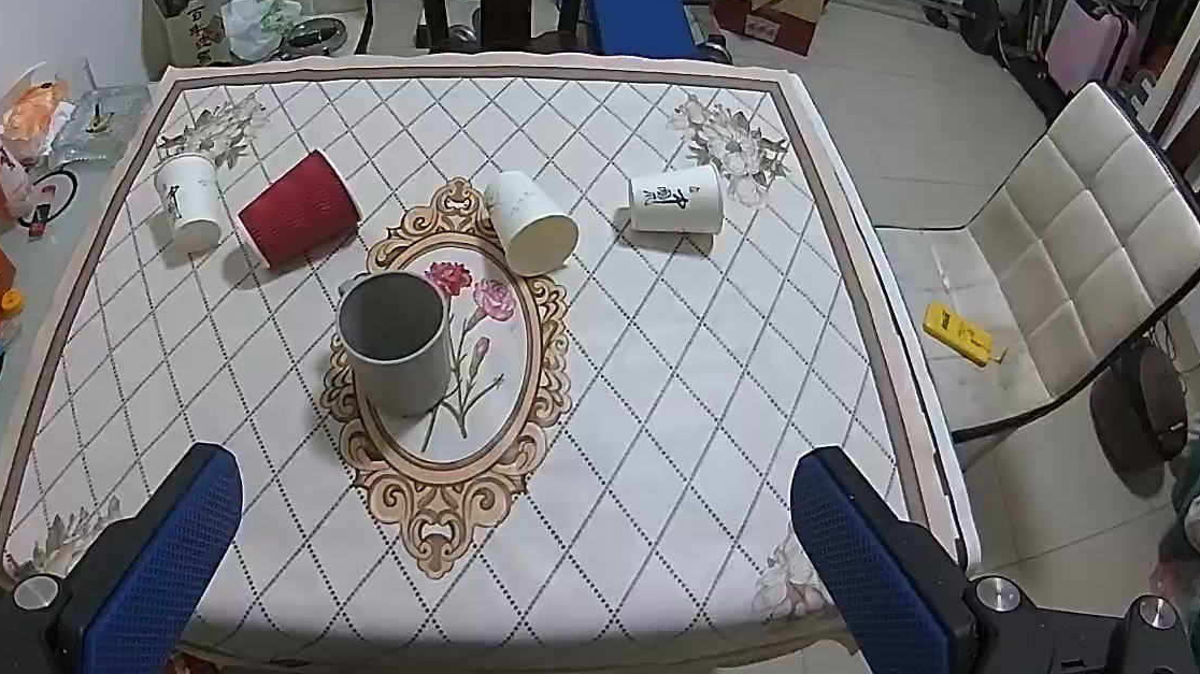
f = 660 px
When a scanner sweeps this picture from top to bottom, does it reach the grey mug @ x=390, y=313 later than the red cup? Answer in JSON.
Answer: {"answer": "yes"}
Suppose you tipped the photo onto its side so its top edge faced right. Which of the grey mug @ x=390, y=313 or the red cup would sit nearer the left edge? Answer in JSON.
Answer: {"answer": "the grey mug"}
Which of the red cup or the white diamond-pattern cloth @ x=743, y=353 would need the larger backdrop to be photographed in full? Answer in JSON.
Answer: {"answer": "the white diamond-pattern cloth"}
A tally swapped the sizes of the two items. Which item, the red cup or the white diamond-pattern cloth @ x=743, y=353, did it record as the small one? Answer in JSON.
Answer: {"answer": "the white diamond-pattern cloth"}
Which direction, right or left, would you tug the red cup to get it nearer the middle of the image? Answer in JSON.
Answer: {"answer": "right"}
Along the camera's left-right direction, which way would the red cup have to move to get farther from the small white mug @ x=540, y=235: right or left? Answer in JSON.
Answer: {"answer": "left"}
